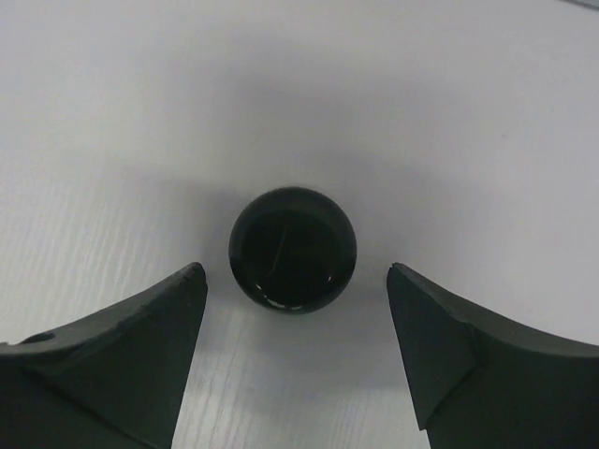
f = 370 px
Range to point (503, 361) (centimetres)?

7 centimetres.

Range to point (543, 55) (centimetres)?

15 centimetres.

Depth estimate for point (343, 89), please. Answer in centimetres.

15 centimetres.

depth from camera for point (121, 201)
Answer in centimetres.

15 centimetres.

